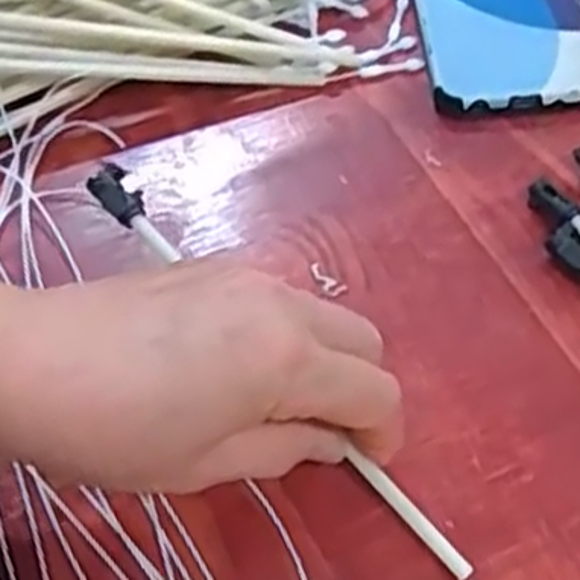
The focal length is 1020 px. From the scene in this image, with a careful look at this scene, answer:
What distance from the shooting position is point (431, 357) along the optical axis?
1.300ft

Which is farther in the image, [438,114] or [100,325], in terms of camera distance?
[438,114]

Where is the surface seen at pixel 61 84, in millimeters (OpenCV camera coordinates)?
(-98, -89, 460)

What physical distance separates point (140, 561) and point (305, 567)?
0.057m

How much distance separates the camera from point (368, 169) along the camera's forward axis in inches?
17.67

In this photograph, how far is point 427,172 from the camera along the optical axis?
445 mm

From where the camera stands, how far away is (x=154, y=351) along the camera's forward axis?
297 mm

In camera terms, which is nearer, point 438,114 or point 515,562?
point 515,562

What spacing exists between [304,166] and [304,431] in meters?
0.152

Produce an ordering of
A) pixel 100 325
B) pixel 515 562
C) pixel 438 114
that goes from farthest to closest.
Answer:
pixel 438 114 → pixel 515 562 → pixel 100 325

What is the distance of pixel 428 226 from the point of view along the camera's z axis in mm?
429

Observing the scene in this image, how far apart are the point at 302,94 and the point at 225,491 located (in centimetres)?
19.4

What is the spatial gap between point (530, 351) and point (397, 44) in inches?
6.80

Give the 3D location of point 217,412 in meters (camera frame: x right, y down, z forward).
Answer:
(-0.020, 0.036, 0.299)

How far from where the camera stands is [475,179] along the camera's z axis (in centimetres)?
44.3

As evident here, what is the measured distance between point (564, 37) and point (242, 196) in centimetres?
16.8

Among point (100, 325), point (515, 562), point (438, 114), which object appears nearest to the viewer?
point (100, 325)

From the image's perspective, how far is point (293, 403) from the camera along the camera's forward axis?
0.994ft

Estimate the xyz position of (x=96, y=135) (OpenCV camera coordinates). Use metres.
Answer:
(-0.084, -0.067, 0.461)

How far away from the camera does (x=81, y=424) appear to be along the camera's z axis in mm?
293

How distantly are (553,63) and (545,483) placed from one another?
0.659 feet

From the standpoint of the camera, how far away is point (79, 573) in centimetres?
35.8
